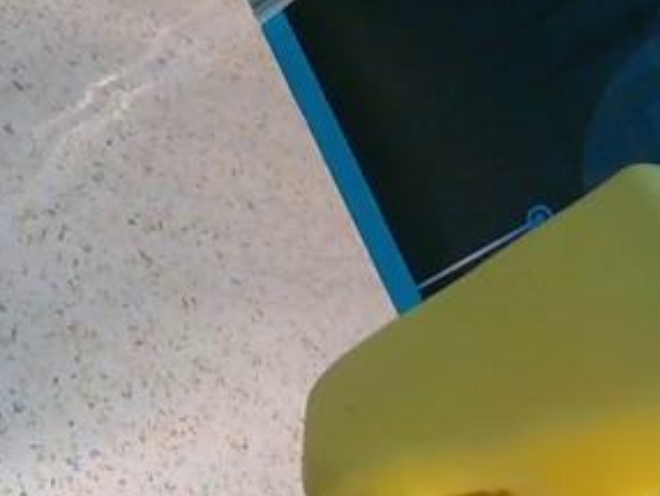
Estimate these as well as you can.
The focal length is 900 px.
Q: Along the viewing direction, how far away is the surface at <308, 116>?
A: The camera is 62.2 centimetres from the surface at <308, 116>.
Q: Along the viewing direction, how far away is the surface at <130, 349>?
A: The camera is 33.5 centimetres from the surface at <130, 349>.
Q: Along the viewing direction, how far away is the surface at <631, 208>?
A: The camera is 6.5 centimetres from the surface at <631, 208>.
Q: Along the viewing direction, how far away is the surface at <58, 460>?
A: The camera is 28.0 centimetres from the surface at <58, 460>.
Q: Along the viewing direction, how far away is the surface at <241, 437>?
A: The camera is 35.9 centimetres from the surface at <241, 437>.
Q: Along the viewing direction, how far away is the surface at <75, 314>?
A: The camera is 32.2 centimetres from the surface at <75, 314>.
